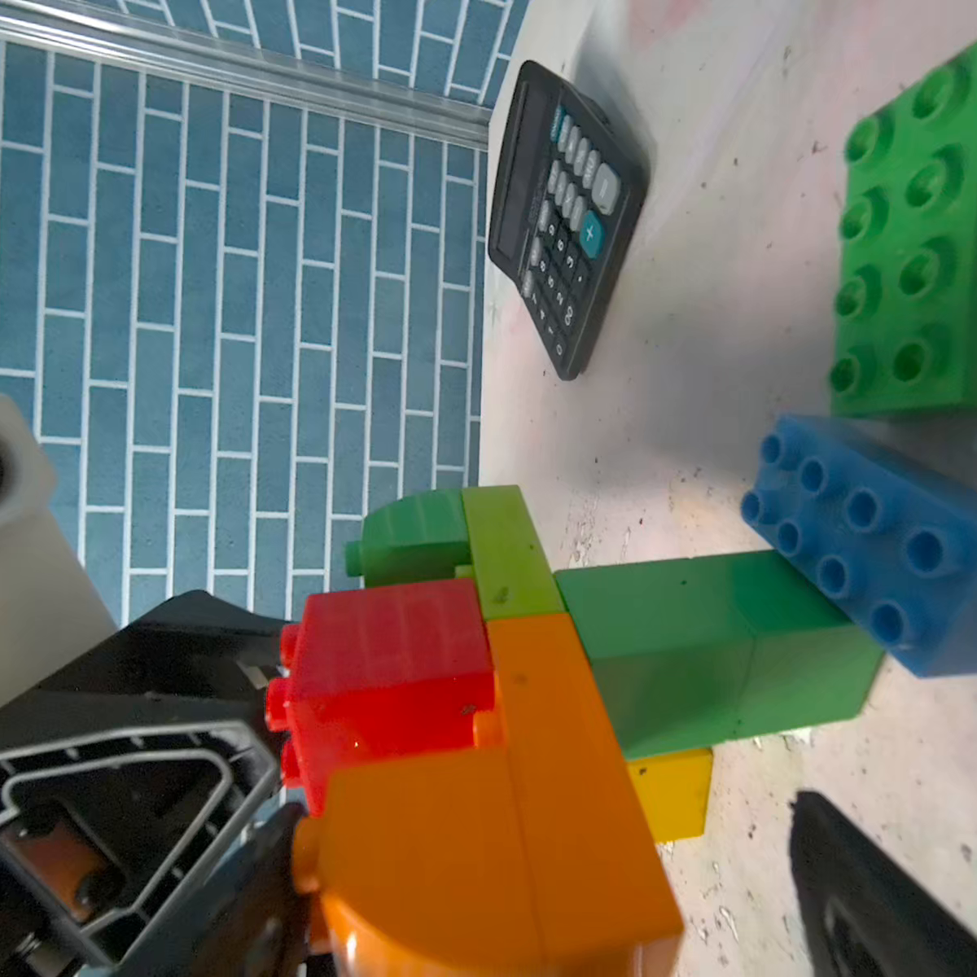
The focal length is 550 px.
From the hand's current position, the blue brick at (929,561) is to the right.
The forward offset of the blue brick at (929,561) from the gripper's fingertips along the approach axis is 0.029 m.
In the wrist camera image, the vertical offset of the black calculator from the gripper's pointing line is 0.104 m up.
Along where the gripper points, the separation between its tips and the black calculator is 0.297 m.
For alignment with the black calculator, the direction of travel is right.
